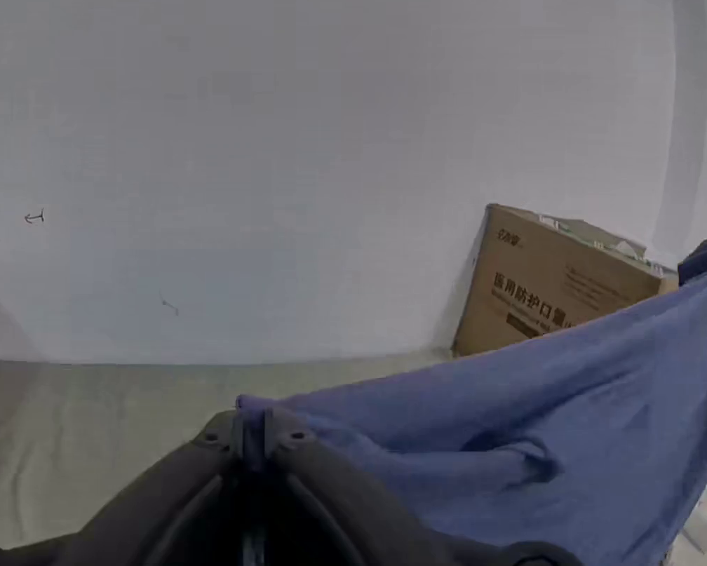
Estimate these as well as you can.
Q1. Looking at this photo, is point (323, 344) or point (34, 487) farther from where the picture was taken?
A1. point (323, 344)

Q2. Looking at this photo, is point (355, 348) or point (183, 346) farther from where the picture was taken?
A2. point (355, 348)

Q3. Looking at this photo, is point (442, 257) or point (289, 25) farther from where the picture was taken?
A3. point (442, 257)

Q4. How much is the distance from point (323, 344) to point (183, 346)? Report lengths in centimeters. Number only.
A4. 39.1

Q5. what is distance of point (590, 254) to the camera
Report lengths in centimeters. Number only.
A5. 90.1

